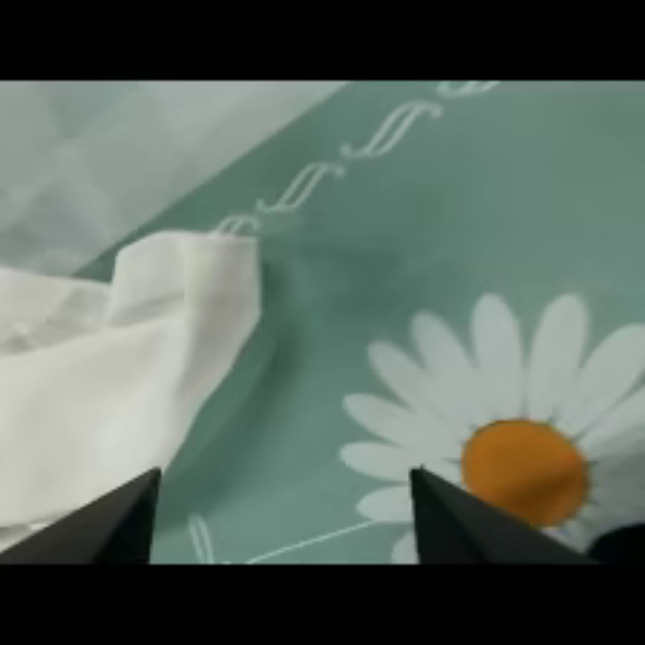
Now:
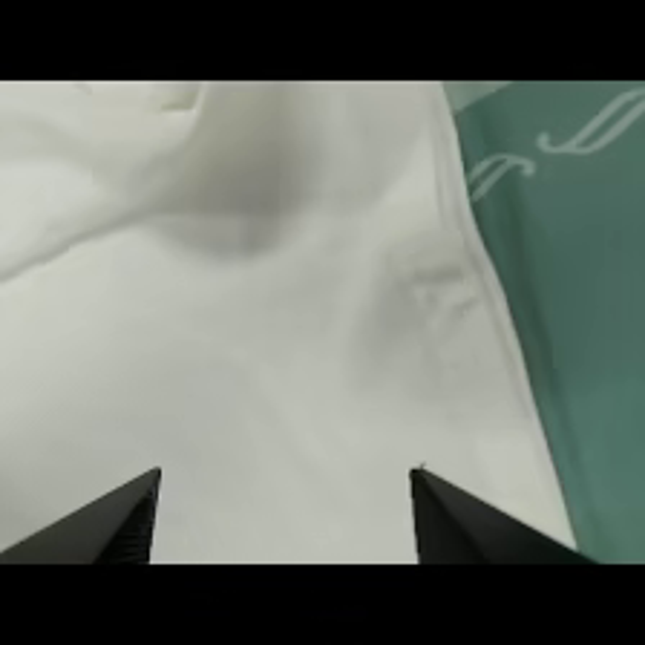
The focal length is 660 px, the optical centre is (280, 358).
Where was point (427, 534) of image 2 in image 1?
on the gripper
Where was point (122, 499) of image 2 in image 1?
on the gripper
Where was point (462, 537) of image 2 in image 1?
on the gripper
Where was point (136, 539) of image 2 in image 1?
on the gripper
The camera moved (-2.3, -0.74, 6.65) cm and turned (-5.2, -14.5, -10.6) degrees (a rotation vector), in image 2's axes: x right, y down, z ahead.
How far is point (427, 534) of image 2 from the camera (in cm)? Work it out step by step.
Same point in image 1: it moves with the camera, so can't triangulate
Depth ≈ 18.0 cm
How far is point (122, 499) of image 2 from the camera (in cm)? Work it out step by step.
Same point in image 1: it moves with the camera, so can't triangulate
Depth ≈ 16.8 cm
